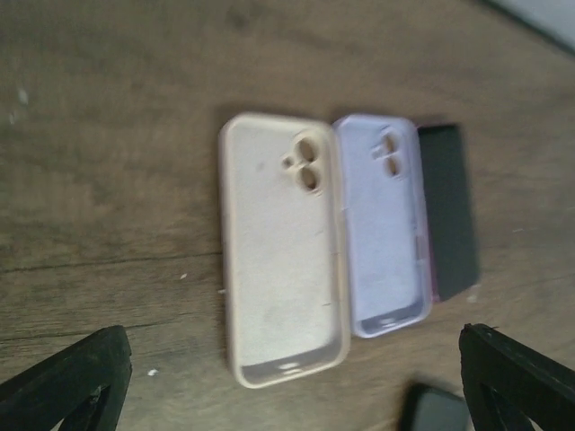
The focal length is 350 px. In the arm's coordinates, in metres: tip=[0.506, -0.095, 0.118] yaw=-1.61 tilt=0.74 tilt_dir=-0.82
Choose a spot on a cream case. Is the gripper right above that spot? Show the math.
Cream case: at (283, 247)
Where the gripper would land: (183, 297)
Offset right in the image ~ 0.058 m
Offset up in the image ~ 0.025 m
Image right, in the arm's axes = (cos(yaw), sin(yaw)) = (cos(-1.61), sin(-1.61)) = (-0.039, -0.999)
Image up, in the arm's axes = (-sin(yaw), cos(yaw)) = (0.999, -0.039)
Move = offset right * image right + offset up * image up = 0.058 * (-0.039, -0.999) + 0.025 * (0.999, -0.039) = (0.023, -0.059) m
Target = tip + move = (0.506, -0.095) + (0.023, -0.059) = (0.529, -0.154) m
Length of the move = sqrt(0.023**2 + (-0.059)**2) = 0.063 m
Lined up (within 0.02 m)? 0.063 >= 0.02, so no
